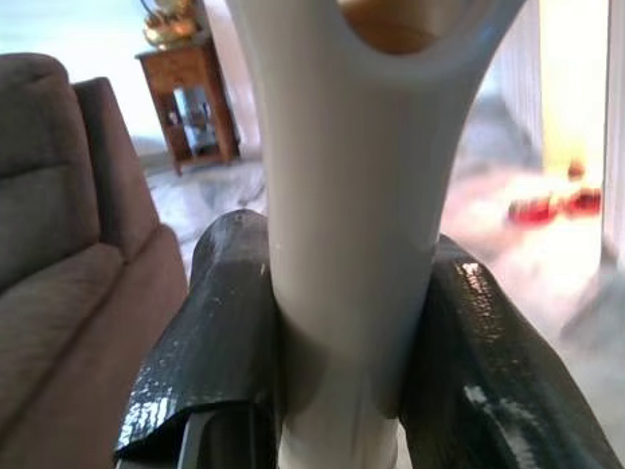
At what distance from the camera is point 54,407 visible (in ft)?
2.859

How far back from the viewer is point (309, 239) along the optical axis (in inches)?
2.48

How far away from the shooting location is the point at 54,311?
0.898 meters

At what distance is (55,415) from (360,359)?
0.943 m

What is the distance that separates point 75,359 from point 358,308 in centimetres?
95.8

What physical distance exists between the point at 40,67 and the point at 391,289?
3.608 feet

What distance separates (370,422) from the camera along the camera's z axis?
8.7 centimetres

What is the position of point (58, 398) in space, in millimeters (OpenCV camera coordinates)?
(-410, 264, 879)

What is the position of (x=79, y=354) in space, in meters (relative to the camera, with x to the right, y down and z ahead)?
(-0.395, 0.203, 0.923)

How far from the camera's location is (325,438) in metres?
0.084

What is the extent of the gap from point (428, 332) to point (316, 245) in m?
0.027

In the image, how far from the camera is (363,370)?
7.5 centimetres

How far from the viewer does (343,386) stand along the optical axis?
7.6 centimetres

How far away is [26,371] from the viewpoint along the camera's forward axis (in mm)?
841

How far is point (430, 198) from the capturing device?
66mm

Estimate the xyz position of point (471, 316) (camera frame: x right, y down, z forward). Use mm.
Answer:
(22, 11, 76)

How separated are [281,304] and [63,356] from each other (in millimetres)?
936
